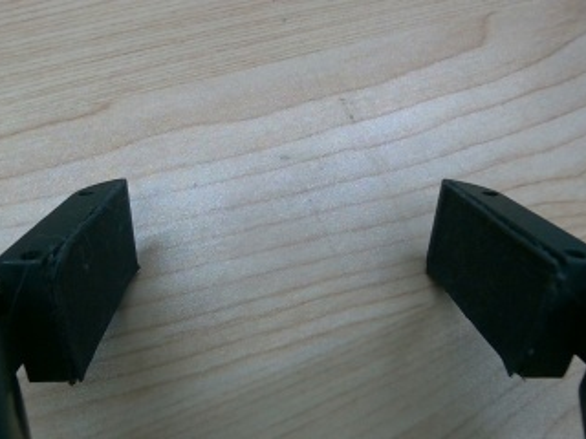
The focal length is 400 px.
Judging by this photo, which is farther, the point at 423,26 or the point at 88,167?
the point at 423,26

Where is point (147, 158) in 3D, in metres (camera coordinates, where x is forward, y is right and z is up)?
(0.112, -0.042, 0.018)

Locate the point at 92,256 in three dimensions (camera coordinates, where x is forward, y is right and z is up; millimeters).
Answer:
(70, -37, -7)

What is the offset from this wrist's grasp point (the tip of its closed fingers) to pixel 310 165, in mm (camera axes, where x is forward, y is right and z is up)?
(8, 9, 11)

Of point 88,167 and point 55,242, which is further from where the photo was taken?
point 88,167

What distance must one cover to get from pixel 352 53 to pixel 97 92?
83mm

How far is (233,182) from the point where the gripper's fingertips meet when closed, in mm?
14

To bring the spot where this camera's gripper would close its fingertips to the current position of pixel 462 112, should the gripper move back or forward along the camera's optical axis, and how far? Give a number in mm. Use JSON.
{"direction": "forward", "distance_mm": 20}

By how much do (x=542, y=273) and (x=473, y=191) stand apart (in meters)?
0.024

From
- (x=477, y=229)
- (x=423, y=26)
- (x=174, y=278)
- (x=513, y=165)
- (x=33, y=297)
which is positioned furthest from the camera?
(x=423, y=26)

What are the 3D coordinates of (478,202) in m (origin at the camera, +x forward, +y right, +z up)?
(0.079, 0.035, 0.003)

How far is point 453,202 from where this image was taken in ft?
0.278

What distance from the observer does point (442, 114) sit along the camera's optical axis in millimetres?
127

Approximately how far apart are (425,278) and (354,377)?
0.031m

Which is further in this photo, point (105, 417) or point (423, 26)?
point (423, 26)

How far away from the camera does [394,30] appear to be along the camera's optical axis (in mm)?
140

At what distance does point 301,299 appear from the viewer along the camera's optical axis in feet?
0.327

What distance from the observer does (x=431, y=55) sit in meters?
0.137

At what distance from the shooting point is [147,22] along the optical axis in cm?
13.3

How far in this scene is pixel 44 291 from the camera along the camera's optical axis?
57 mm

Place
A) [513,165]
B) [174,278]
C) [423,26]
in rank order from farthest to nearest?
[423,26], [513,165], [174,278]

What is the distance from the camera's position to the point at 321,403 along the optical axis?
0.296 ft

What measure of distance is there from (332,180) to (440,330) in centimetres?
4.8

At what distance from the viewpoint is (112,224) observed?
7.8 cm

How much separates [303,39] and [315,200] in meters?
0.061

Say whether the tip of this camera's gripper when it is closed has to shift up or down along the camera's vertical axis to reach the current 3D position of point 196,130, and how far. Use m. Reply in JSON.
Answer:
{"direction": "up", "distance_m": 0.022}

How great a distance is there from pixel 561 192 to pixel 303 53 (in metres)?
0.088
